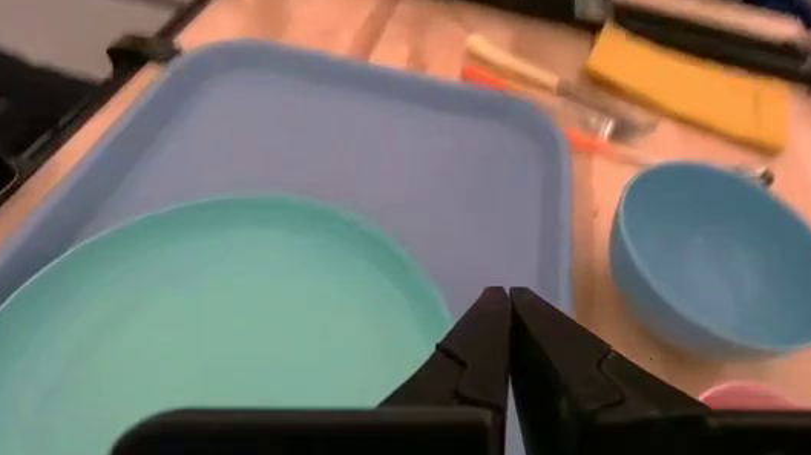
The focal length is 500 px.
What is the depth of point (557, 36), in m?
0.604
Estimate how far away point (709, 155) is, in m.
0.501
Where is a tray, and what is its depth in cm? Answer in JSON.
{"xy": [428, 152], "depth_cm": 43.6}
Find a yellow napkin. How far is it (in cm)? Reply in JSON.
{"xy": [732, 101], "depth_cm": 56.4}
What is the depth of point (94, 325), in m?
0.284
